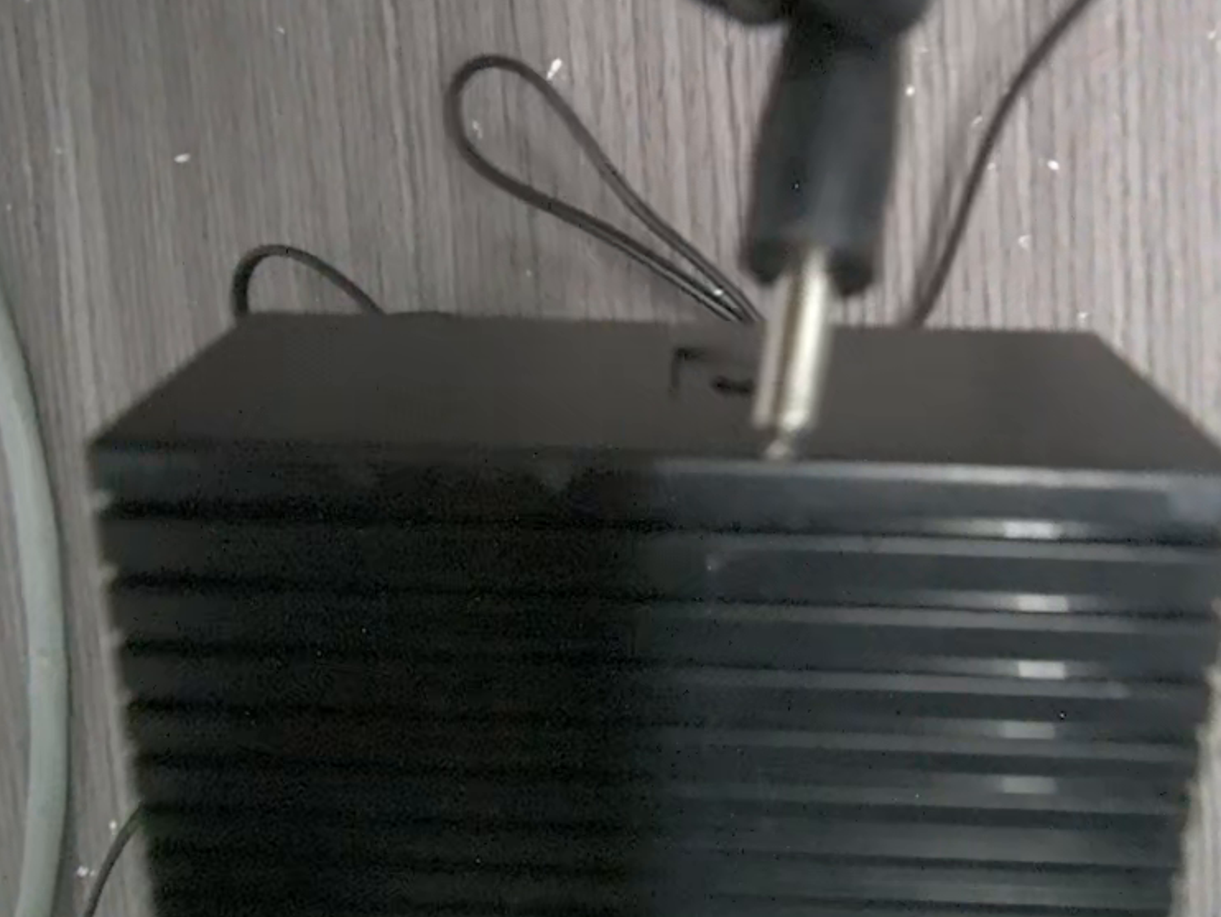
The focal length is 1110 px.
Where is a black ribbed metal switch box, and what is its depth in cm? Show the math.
Position in the image: (670, 766)
Edge pixels: (132, 738), (1193, 769)
Span in pixels = √((1193 - 132)² + (769 - 738)²) = 1061 px
Physical span ≈ 6.5 cm
Depth = focal length × physical span / span in pixels = 1110 × 6.5 / 1061 = 6.8 cm
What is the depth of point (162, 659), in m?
0.067
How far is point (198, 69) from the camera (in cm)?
18.9
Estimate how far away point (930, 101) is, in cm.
15.2
